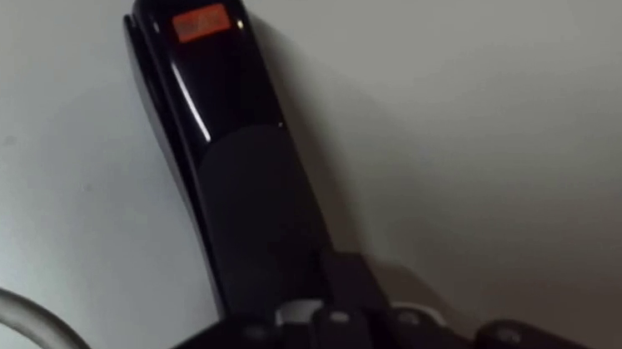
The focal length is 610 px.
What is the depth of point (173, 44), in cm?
18.0
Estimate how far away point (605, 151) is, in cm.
23.0
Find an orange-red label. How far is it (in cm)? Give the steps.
Location: (201, 22)
Opposite edges: (175, 30), (227, 14)
Size in the image = sqrt((227 - 175)^2 + (30 - 14)^2) = 54 px
Actual size: about 1.7 cm
Depth = focal length * actual size / size in the image = 610 * 1.7 / 54 = 19.2 cm
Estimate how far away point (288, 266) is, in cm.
16.2
